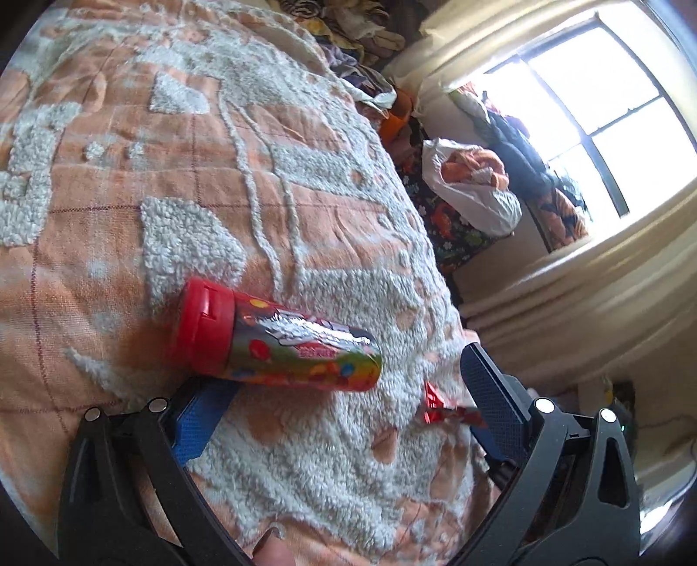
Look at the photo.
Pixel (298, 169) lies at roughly 17.4 centimetres from the camera.
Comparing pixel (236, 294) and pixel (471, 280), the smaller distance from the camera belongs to pixel (236, 294).
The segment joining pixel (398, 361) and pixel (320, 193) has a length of 12.7 centimetres.
